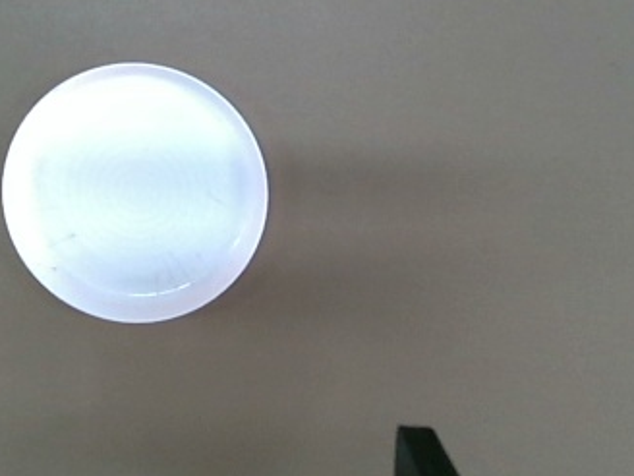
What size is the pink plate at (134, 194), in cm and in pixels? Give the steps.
Actual size ≈ 18.7 cm
Edges: (2, 192), (269, 192)
Apparent size = 269 − 2 = 267 px
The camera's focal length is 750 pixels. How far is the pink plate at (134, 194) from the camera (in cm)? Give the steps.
Depth = focal length × actual size ÷ apparent size = 750 × 18.7 ÷ 267 = 52.5 cm
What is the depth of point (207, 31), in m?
0.520
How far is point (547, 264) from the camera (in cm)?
55.0
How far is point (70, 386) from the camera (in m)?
0.564
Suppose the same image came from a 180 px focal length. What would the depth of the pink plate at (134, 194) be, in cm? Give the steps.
Depth = focal length × actual size ÷ apparent size = 180 × 18.7 ÷ 267 = 12.6 cm
